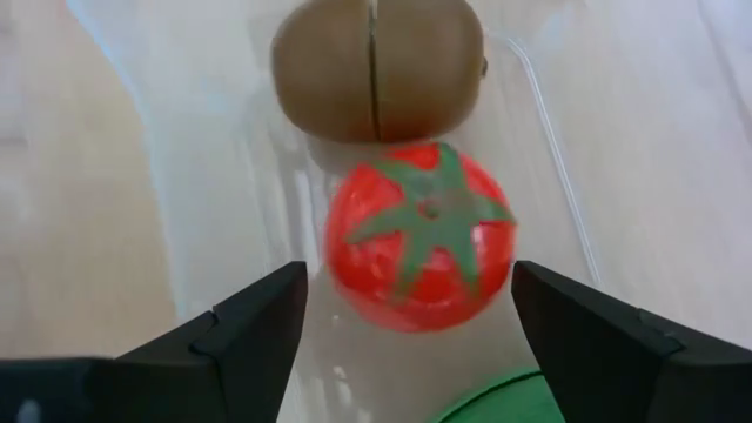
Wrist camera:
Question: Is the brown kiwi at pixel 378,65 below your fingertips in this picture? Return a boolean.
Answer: false

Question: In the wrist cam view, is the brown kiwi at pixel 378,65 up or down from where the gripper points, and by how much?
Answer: 5.8 cm up

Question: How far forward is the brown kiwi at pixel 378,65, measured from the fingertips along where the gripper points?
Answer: 1.4 cm

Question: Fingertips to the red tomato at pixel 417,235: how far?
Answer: 2.3 cm

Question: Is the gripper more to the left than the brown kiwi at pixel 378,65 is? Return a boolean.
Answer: false

